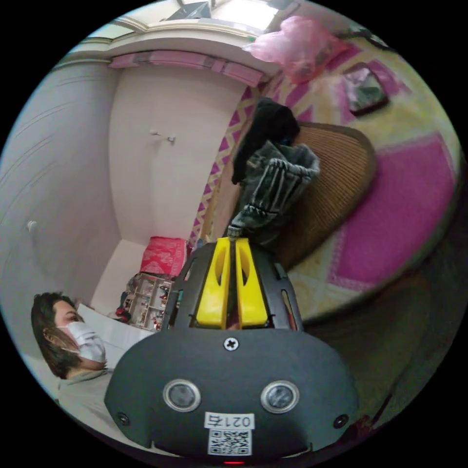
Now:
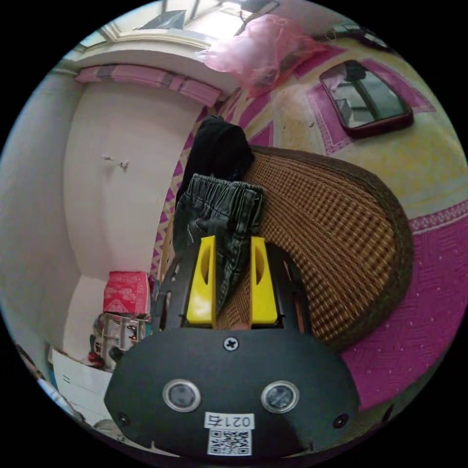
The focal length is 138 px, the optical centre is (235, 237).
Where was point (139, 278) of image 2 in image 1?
[178, 244]
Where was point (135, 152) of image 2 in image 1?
[182, 127]
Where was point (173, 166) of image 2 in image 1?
[219, 141]
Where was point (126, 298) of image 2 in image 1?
[164, 260]
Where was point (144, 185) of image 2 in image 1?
[190, 158]
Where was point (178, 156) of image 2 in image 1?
[223, 132]
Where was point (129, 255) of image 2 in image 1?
[171, 222]
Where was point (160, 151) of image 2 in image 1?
[206, 127]
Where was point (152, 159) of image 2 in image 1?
[199, 134]
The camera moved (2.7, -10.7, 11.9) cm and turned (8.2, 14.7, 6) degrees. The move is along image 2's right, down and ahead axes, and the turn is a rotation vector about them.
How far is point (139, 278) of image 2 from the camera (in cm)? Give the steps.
Match in image 1: (178, 244)
Lens distortion: too large to triangulate
Estimated depth ≈ 236.1 cm
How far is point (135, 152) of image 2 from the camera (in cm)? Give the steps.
Match in image 1: (182, 127)
Lens distortion: too large to triangulate
Estimated depth ≈ 127.4 cm
